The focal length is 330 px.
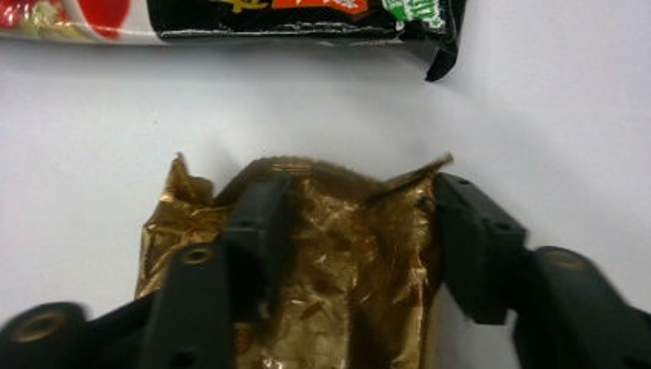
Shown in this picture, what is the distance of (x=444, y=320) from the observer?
102 millimetres

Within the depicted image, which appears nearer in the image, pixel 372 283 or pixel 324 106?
pixel 372 283

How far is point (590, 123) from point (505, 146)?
33 mm

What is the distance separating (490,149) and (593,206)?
0.038 meters

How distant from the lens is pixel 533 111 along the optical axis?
0.399 ft

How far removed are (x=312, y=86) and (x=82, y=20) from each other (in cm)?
7.6

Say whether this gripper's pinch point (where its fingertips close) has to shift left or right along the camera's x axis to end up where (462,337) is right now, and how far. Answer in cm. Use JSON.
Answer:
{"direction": "right", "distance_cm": 3.3}

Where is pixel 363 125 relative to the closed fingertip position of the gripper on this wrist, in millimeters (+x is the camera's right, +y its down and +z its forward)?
(5, -30, 9)

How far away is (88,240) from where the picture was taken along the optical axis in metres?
0.110

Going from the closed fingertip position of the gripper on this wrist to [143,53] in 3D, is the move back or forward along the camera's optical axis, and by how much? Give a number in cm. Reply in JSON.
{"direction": "forward", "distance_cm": 2.0}

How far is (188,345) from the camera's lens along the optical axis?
4.6cm

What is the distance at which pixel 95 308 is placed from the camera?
0.104 meters

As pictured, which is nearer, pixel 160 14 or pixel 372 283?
pixel 372 283

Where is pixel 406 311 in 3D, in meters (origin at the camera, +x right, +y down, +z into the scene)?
(0.017, 0.026, 0.068)

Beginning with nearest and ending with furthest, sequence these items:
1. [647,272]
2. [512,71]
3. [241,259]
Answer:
[241,259] → [647,272] → [512,71]

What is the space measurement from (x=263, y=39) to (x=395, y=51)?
5.3 cm

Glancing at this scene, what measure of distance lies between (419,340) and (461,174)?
67 mm

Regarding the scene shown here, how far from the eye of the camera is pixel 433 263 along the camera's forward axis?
0.074 m

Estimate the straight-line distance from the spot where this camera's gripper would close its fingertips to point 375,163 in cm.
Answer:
1.9

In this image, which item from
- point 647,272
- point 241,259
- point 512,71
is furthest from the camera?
point 512,71

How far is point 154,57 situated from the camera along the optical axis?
0.131 metres

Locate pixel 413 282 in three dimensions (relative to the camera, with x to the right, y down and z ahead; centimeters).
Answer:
(1.9, 2.0, 7.0)

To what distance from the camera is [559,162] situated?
0.116 m

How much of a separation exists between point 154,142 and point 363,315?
0.096 meters

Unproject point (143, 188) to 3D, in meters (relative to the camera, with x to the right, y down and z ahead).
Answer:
(-0.063, 0.001, 0.115)

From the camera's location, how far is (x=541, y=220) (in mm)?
110
